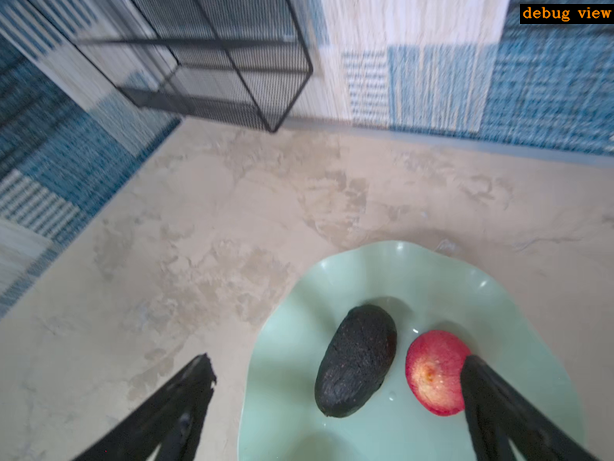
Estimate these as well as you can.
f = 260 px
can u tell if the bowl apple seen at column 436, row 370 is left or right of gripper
Right.
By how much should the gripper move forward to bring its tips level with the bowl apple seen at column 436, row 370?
Approx. 6.7 cm.
